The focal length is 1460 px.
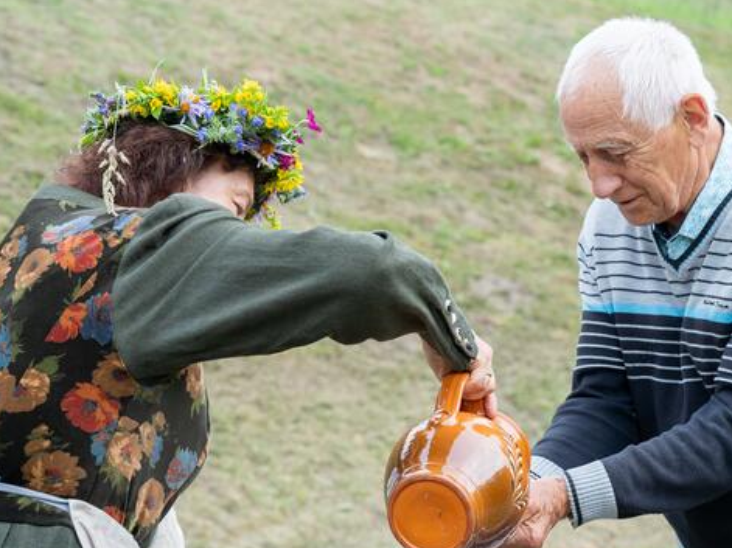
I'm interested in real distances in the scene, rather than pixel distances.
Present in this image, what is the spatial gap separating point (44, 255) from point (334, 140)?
903 cm

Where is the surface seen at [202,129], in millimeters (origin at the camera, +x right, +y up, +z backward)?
(-321, 284, -2872)

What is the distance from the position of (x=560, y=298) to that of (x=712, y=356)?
290 inches

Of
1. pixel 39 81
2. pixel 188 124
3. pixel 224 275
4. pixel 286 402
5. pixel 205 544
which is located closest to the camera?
pixel 224 275

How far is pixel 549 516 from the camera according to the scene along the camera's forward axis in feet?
9.44

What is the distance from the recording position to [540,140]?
1271 cm

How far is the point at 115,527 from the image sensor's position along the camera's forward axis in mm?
2627

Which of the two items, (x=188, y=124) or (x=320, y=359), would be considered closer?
(x=188, y=124)

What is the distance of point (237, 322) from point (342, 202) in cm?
822

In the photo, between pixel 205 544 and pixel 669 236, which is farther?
pixel 205 544

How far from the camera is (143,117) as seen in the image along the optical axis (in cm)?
294

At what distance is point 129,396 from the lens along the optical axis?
2.55 meters

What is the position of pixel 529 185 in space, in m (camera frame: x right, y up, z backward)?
(1.33, 0.72, -11.91)

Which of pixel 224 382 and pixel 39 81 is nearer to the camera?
pixel 224 382

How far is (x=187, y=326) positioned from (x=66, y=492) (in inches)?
18.2

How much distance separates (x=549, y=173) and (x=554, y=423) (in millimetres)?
9098

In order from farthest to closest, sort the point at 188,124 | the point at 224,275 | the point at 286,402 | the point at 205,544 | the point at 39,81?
the point at 39,81 → the point at 286,402 → the point at 205,544 → the point at 188,124 → the point at 224,275

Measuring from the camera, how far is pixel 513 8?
52.5 feet

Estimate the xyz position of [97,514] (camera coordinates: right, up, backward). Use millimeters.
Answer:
(-477, -427, -2597)

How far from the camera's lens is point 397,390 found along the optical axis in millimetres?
8719

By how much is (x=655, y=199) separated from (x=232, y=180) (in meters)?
0.86

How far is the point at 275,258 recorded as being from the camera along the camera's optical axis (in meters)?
2.32

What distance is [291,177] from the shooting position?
10.2 feet
